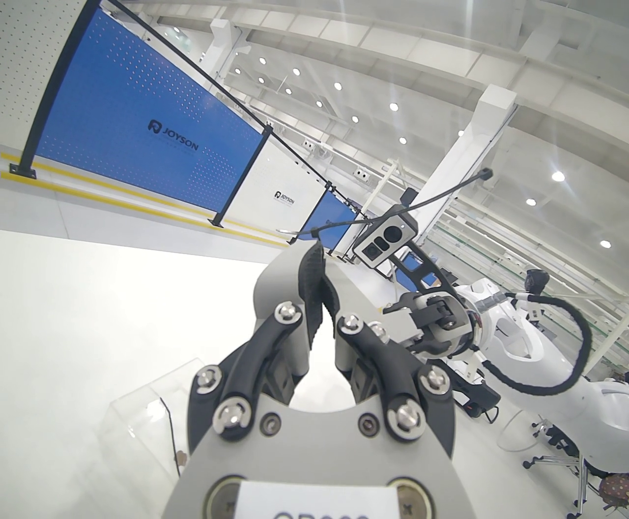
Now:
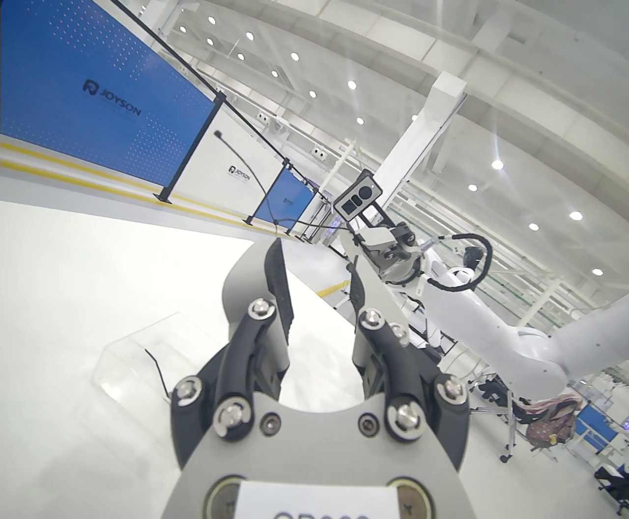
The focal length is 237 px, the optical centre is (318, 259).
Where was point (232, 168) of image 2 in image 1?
[277, 193]
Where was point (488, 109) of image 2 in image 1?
[543, 118]
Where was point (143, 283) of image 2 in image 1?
[173, 316]
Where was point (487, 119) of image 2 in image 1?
[543, 128]
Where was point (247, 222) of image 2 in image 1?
[291, 243]
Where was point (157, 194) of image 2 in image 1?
[211, 219]
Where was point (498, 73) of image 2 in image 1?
[551, 81]
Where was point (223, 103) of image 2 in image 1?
[270, 135]
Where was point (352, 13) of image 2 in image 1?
[392, 38]
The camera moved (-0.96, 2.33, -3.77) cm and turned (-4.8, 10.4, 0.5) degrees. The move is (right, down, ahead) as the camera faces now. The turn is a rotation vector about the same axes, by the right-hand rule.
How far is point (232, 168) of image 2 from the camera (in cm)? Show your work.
Match in image 1: (277, 193)
Lens distortion: small
Corrected for the turn = (277, 193) rotated by (4.8, -10.4, -0.5) degrees = (228, 168)
Disparity in x = 228 - 232 = -4 px, too small to triangulate
Depth by eye: about 266.7 cm
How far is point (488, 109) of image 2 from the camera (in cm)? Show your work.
Match in image 1: (543, 118)
Lens distortion: too large to triangulate
Depth by eye: about 329.9 cm
